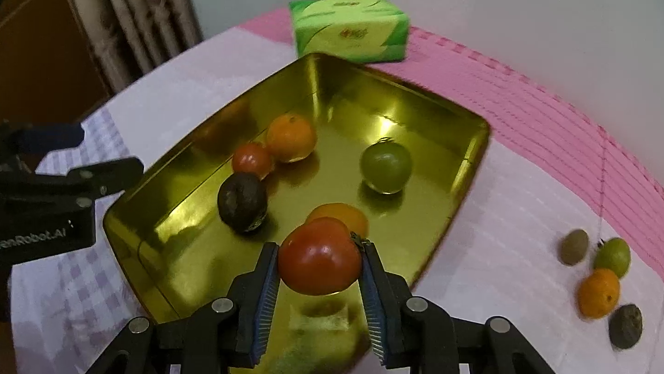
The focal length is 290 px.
> In the camera image, is it false that the dark fruit located at (243, 201) isn't on the green fruit located at (386, 164)'s left?
[1] no
[2] yes
[2]
> If the photo were cut along a vertical line running between the dark fruit located at (243, 201) and the green fruit located at (386, 164), which piece would hold the dark fruit located at (243, 201), the right or left one?
[1] right
[2] left
[2]
